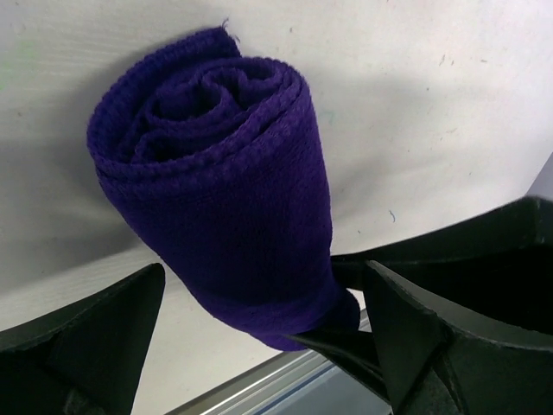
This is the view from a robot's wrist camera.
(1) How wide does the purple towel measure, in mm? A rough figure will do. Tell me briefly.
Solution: I'd say 64 mm.
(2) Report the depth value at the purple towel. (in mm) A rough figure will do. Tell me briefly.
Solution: The depth is 92 mm.
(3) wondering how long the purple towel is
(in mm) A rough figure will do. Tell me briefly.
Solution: I'd say 120 mm.
